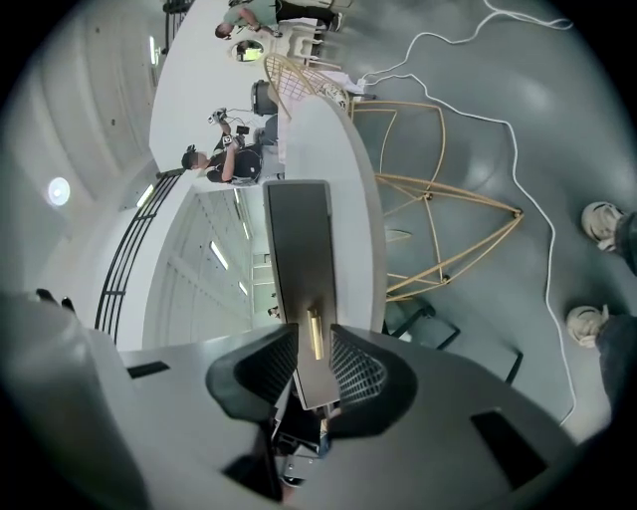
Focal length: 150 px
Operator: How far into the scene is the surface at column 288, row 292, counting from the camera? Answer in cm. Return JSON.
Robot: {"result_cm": 11.2}
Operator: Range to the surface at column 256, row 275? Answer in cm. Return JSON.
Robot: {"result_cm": 521.7}
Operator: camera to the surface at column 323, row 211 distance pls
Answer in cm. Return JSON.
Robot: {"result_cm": 11.3}
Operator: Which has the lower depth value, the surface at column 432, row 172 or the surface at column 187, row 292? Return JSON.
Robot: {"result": "surface at column 432, row 172"}
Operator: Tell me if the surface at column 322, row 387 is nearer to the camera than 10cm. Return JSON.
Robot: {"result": false}
